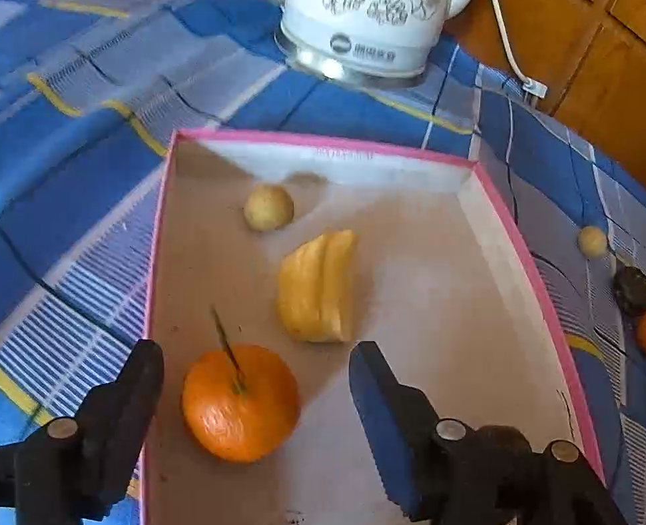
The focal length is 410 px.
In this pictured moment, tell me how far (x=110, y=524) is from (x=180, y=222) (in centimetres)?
13.7

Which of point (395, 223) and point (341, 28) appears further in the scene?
point (341, 28)

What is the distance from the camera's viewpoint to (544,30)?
393 mm

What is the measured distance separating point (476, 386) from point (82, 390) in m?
0.174

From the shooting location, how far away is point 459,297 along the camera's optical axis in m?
0.211

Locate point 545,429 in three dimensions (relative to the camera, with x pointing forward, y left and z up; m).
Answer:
(0.174, -0.116, -0.084)

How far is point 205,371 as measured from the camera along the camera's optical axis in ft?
0.402

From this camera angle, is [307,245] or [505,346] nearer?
[307,245]

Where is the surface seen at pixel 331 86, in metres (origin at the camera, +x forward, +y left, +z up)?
(0.308, -0.010, 0.140)

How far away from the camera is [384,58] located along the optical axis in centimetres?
31.4

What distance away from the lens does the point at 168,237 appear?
0.558 ft

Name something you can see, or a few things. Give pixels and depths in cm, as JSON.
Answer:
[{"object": "pink-rimmed tray", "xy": [441, 254], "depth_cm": 22.6}]

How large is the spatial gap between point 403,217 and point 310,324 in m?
0.104

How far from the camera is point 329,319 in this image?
0.525 feet

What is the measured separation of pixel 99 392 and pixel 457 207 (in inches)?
9.06

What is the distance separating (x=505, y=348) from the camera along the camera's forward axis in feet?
0.655

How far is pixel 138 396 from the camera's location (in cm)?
8.7

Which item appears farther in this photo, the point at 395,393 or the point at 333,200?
the point at 333,200
